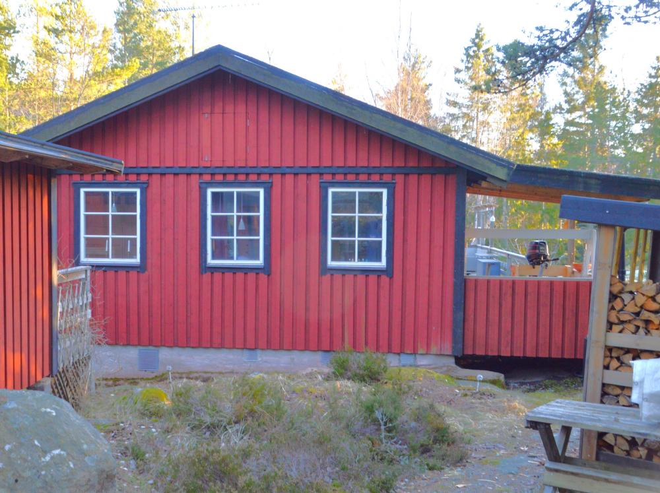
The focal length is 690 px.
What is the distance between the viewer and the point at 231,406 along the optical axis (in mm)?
6254

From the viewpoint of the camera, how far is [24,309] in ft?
22.3

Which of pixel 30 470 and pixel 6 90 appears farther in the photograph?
pixel 6 90

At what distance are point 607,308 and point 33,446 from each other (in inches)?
161

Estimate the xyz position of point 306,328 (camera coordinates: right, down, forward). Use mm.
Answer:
(-346, 1217, 10148)

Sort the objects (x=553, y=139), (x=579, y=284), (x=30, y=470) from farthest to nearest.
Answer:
(x=553, y=139)
(x=579, y=284)
(x=30, y=470)

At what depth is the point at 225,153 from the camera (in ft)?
33.2

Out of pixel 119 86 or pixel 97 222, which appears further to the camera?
pixel 119 86

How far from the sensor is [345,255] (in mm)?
10062

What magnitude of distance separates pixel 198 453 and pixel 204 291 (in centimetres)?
541

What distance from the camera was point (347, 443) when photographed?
5.59 meters

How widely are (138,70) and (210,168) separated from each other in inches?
1152

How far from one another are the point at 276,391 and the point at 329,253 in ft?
12.2

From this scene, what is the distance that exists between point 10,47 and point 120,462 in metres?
28.7

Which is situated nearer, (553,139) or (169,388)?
(169,388)

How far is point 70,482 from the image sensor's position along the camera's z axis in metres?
4.27

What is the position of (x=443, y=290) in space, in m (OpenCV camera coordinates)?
(1.62, 0.62, 9.83)

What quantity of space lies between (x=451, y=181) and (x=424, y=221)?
0.67 metres

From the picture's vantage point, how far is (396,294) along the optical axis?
991 centimetres

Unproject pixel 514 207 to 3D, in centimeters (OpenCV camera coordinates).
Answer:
(828, -175, 3086)

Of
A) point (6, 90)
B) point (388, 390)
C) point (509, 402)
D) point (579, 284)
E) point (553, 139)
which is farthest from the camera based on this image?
point (553, 139)

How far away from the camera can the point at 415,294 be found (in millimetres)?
9875

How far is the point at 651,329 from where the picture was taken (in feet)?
16.5
